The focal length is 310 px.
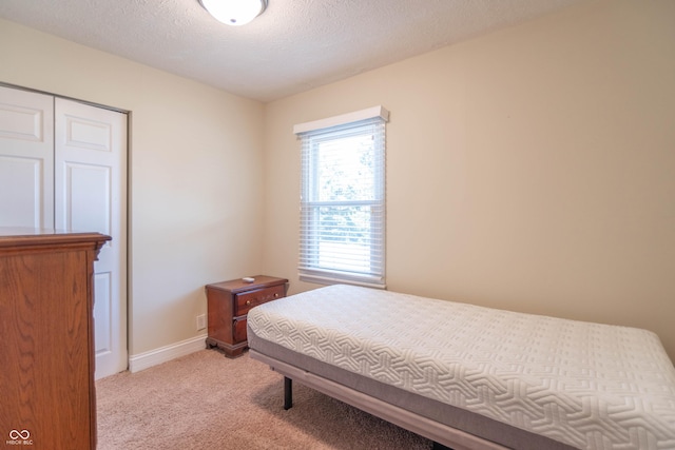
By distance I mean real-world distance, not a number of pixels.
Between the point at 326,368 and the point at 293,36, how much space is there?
2.09 meters

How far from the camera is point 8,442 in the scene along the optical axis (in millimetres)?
816

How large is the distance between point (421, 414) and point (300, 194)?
2.22 metres

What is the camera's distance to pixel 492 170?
6.79 ft

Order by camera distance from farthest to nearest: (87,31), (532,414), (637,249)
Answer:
1. (87,31)
2. (637,249)
3. (532,414)

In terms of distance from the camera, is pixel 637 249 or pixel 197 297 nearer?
pixel 637 249

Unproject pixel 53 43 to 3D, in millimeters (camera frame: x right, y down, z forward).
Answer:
(-1922, -1227, 2092)

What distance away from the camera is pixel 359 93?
8.80ft

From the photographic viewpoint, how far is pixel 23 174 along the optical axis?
6.61 feet

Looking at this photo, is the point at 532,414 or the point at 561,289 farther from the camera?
the point at 561,289

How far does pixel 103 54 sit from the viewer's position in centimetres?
230

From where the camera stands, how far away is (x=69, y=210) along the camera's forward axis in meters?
2.19

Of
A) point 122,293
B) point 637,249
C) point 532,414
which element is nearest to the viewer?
point 532,414

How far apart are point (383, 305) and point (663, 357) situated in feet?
4.19

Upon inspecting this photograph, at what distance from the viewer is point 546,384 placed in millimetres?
1050

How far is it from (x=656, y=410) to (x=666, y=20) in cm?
189

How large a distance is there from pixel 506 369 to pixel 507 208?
1180mm

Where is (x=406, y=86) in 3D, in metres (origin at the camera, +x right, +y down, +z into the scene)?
(0.54, -1.08, 2.42)

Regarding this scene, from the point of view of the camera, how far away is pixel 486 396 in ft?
3.67

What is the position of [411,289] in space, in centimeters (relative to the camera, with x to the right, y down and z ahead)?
(58, 50, 242)

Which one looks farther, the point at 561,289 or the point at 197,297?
the point at 197,297

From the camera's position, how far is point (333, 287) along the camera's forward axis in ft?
8.26

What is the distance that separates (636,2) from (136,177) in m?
3.41
